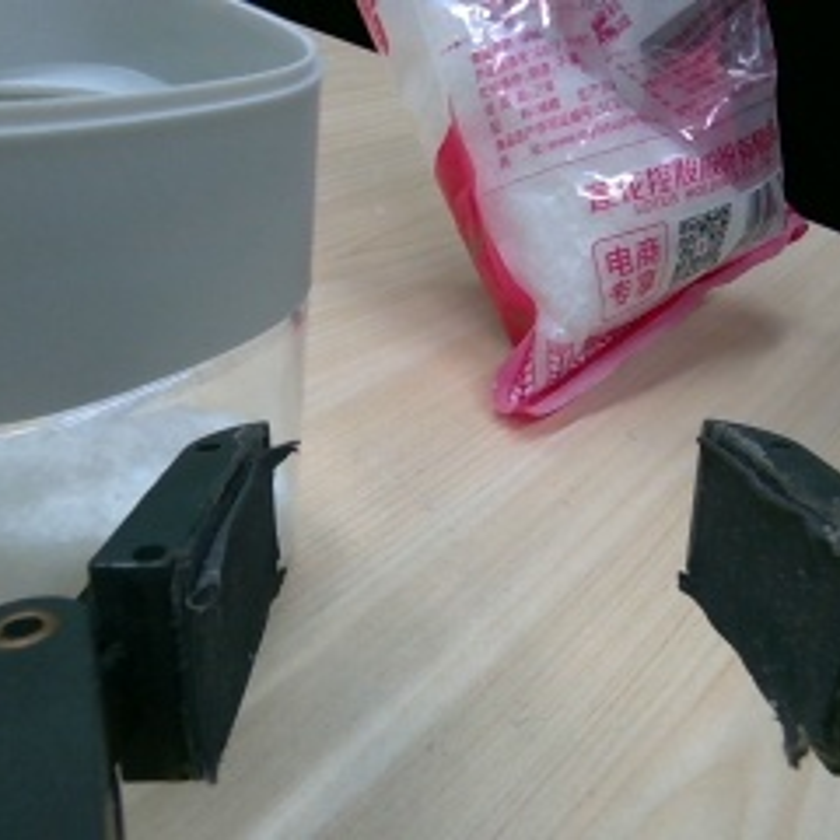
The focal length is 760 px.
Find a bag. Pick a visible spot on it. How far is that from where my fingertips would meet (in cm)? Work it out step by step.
Where the fingertips would meet: pixel (492, 471), depth ~ 11.4 cm
Bag: pixel (596, 166), depth ~ 22.8 cm
Ahead = object depth - fingertip depth = 22.8 - 11.4 = 11.4 cm
Right of the fingertips ~ 4.1 cm
Down from the fingertips ~ -8.4 cm
Total distance = sqrt(ahead**2 + right**2 + down**2) = sqrt(11.4**2 + 4.1**2 + (-8.4)**2) = 14.7 cm
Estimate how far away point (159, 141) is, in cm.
8.2
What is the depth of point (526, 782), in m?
0.138
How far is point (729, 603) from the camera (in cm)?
9.3
